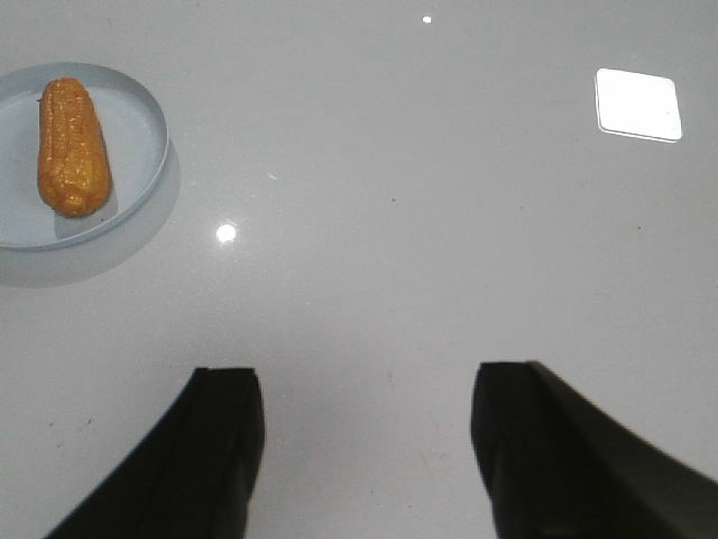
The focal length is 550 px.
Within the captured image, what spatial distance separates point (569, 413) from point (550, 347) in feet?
1.112

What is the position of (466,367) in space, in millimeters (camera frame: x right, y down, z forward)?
(80, 80, 397)

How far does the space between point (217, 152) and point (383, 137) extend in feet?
0.478

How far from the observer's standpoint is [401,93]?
1.717 feet

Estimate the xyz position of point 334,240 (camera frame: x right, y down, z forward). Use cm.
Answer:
(-1.6, -1.2, 44.0)

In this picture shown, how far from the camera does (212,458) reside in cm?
8.6

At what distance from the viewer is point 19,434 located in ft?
1.162

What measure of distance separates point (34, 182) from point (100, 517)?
0.443 metres

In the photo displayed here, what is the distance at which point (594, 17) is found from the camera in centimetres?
59.9

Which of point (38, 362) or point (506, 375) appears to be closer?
point (506, 375)

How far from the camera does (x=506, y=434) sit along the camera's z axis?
0.310 ft

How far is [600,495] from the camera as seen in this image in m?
0.078

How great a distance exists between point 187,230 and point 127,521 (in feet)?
1.244

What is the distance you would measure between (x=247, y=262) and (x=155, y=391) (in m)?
0.113

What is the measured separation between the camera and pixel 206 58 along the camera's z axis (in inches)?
20.71

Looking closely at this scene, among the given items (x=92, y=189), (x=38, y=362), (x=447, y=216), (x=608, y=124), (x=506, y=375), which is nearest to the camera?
(x=506, y=375)

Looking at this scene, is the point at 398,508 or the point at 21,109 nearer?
the point at 398,508

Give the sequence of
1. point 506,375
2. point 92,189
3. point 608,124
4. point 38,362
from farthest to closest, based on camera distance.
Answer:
point 608,124 > point 92,189 > point 38,362 > point 506,375

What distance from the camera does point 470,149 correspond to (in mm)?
496

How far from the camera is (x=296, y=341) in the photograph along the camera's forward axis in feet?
1.303

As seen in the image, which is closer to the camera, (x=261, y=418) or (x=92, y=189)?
(x=261, y=418)

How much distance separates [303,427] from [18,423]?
182mm

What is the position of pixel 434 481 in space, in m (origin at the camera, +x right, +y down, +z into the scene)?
(0.051, 0.145, 0.358)
